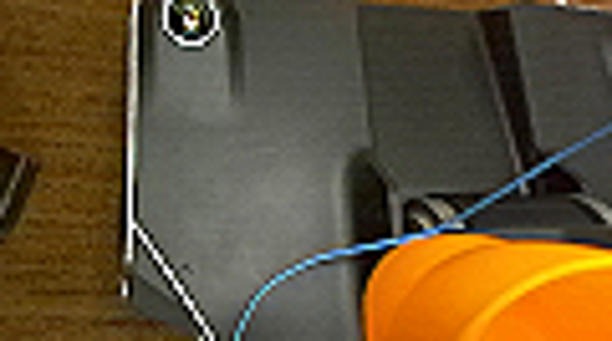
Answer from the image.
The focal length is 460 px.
Prompt: Which of the two, point column 436, row 73 or the orange bowl seen at column 538, row 323, is further from the camera?
Response: point column 436, row 73

Prompt: Which is closer to the camera if you compare point column 466, row 104 and point column 211, row 99?
Response: point column 211, row 99

Prompt: quick check: point column 288, row 94 or point column 538, row 201 closer to cam?
Response: point column 538, row 201

Prompt: At what distance from the camera does point column 186, row 150 appear? In mm, please. Just the number.
Response: 415

Prompt: What distance separates point column 211, row 99 from point column 232, row 109? In mm, please. Just the number.
Response: 21

Prompt: How far would I have to move to get from point column 186, row 150 to the orange bowl seen at column 538, row 323 in a straight line? In mm, please. Just the number.
Response: 319

Prompt: How far back from the lens is point column 232, row 109? In mm, please. Just the number.
Response: 435

